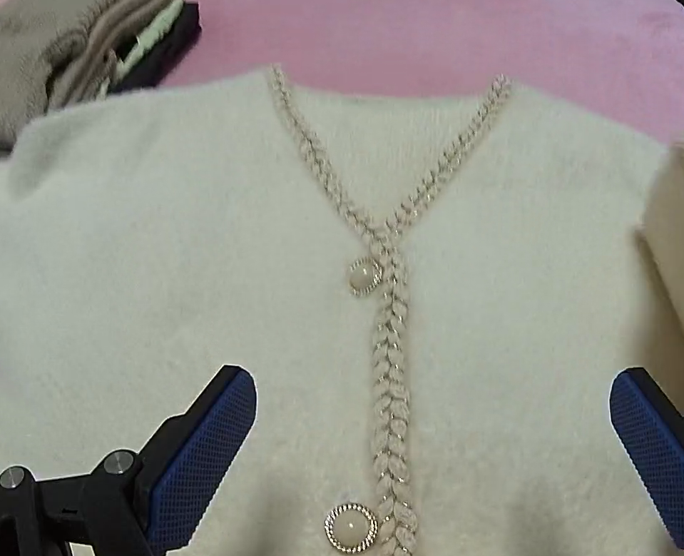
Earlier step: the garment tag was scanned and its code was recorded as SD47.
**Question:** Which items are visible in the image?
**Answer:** Cream cardigan, folded fabric stack, pink surface, gripper fingers

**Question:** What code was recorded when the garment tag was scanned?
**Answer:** SD47

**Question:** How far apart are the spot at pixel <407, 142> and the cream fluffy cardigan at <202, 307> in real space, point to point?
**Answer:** About 7 inches.

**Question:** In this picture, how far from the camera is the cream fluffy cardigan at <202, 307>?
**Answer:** About 8 inches.

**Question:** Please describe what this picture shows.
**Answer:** A fluffy cream cardigan with braided trim and round ornate buttons lies spread out on a pink surface, with a stack of folded fabric items at the upper left and two gripper fingers in the foreground.

